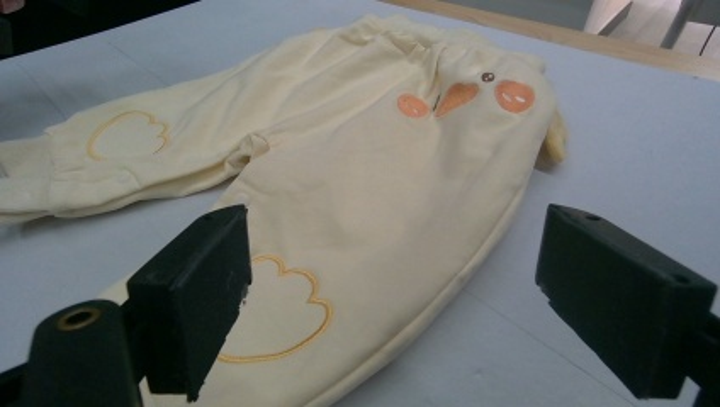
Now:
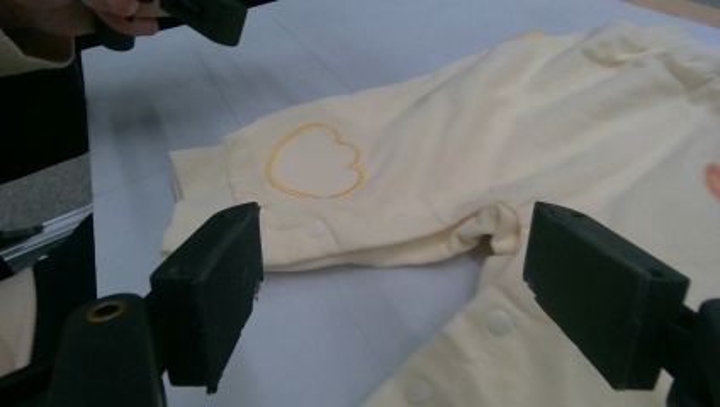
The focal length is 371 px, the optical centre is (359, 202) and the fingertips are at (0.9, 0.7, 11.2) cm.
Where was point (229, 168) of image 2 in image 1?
[51, 150]
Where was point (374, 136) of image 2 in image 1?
[181, 114]
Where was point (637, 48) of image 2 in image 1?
[375, 31]
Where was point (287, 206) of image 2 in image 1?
[100, 165]
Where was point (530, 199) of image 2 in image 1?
[280, 130]
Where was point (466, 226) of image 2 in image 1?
[233, 154]
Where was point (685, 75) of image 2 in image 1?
[401, 44]
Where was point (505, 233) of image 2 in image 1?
[258, 153]
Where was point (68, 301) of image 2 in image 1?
out of view
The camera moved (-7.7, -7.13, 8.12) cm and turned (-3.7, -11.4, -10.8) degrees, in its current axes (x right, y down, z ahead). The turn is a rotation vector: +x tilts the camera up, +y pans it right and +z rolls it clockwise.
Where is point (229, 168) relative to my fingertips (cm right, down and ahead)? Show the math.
Match in image 1: (51, 150)
Lens distortion: small
Corrected for the turn = (51, 150) rotated by (3.7, 11.4, 10.8) degrees = (170, 89)
Shift in y = 89 - 168 = -79 px
Pixels from centre = 89 - 202 = -113 px
Depth = (focal length × move down - pixels from centre × move ahead) / shift = (371 × (-7.13) - (-113) × 8.12) / (-79) = (-2645.23 - (-917.56)) / (-79) = -1727.67 / (-79) = 21.9 cm
Right of the camera = (x - centre x) × depth / focal length = (229 - 359) × 21.9 / 371 = -7.7 cm
Down from the camera = (y - centre y) × depth / focal length = (168 - 202) × 21.9 / 371 = -2.0 cm
Offset = (right, down, depth) - fingertips = (-7.7, -2.0, 21.9) - (0.9, 0.7, 11.2) = (-8.6, -2.7, 10.7) cm
Between the fingers? no
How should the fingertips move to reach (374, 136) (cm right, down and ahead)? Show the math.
Match in image 1: (181, 114)
Lens distortion: small
Corrected for the turn = (181, 114) rotated by (3.7, 11.4, 10.8) degrees = (282, 71)
Shift in x = 282 - 374 = -92 px
Pixels from centre = 282 - 359 = -77 px
Depth = (focal length × move right - pixels from centre × move ahead) / shift = (371 × (-7.7) - (-77) × 8.12) / (-92) = (-2856.7 - (-625.24)) / (-92) = -2231.46 / (-92) = 24.3 cm
Right of the camera = (x - centre x) × depth / focal length = (374 - 359) × 24.3 / 371 = 1.0 cm
Down from the camera = (y - centre y) × depth / focal length = (136 - 202) × 24.3 / 371 = -4.3 cm
Offset = (right, down, depth) - fingertips = (1.0, -4.3, 24.3) - (0.9, 0.7, 11.2) = (0.1, -5.0, 13.1) cm
Between the fingers? no
